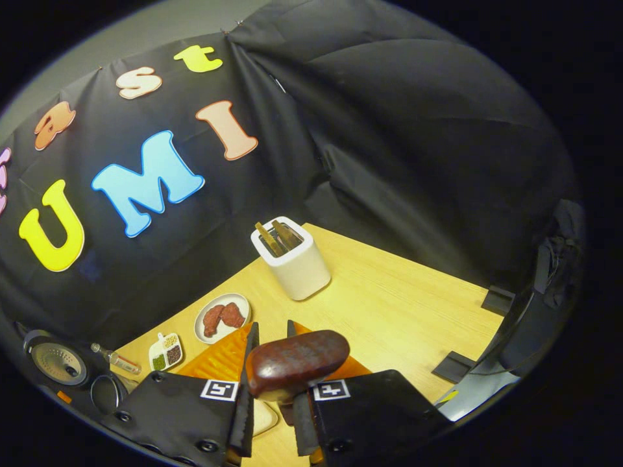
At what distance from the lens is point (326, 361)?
2.60 inches

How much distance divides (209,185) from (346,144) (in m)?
0.617

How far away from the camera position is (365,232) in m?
1.056

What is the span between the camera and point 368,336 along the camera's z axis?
1.230 ft

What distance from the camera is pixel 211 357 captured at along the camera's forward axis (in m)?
0.083

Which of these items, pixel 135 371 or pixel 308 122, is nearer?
pixel 135 371

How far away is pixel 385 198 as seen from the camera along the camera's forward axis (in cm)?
88.7

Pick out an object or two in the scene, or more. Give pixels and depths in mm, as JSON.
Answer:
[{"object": "wooden spoon", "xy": [298, 364], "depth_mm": 63}, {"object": "holder", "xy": [293, 263], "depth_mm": 459}]

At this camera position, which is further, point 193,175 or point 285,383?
point 193,175

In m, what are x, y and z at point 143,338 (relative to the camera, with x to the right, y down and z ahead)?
(-0.629, 0.479, 0.506)

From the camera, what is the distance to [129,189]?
0.506 metres

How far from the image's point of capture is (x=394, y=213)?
90.3 centimetres

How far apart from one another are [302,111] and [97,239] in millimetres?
1072

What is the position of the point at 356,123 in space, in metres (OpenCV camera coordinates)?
(0.210, -0.512, 0.738)

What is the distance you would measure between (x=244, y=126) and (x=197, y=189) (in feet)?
1.282

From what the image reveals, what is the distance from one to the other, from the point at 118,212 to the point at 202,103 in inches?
24.18

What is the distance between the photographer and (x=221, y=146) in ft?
2.366

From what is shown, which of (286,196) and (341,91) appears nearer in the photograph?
(341,91)
